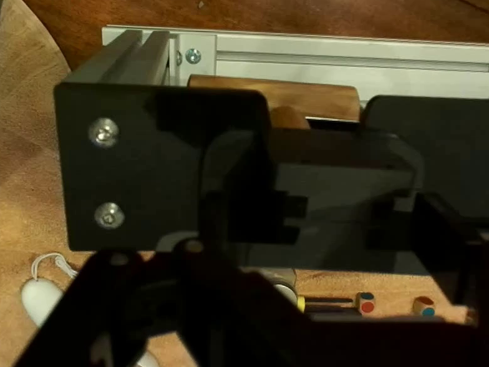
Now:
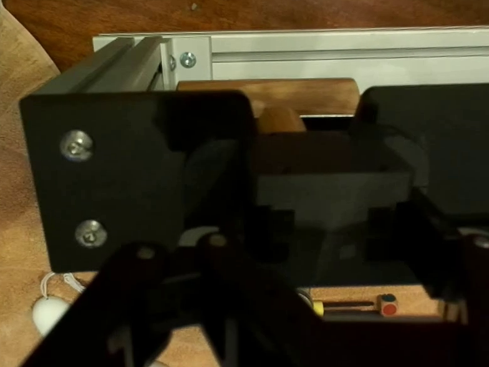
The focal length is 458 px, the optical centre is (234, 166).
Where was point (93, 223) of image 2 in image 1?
[112, 206]
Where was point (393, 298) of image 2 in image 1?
[371, 296]
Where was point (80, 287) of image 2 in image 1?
[71, 271]
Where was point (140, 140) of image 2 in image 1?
[163, 130]
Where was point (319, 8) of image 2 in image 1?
[320, 15]
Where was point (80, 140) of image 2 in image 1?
[107, 127]
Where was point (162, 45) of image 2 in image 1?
[171, 40]
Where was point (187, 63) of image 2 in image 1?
[192, 60]
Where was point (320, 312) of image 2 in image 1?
[302, 308]
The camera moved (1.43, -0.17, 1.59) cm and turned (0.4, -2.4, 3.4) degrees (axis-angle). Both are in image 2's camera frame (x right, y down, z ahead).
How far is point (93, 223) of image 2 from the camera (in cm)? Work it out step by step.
In image 1: (112, 206)
Lens distortion: small
Without the rotation = (112, 206) rotated by (-0.4, 2.4, -3.4) degrees = (135, 215)
Disparity in x = 135 − 93 = 42 px
Pixels from centre = 135 − 234 = -99 px
Depth = (focal length × move right − pixels from centre × move ahead) ÷ disparity = (458 × 1.43 − (-99) × 1.59) ÷ 42 = (654.94 − (-157.41)) ÷ 42 = 812.35 ÷ 42 = 19.3 cm
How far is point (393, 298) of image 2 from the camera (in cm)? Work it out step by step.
In image 1: (371, 296)
Lens distortion: small
Without the rotation = (371, 296) rotated by (-0.4, 2.4, -3.4) degrees = (400, 292)
Disparity in x = 400 − 393 = 7 px, too small to triangulate
Depth by eye ≈ 53.6 cm
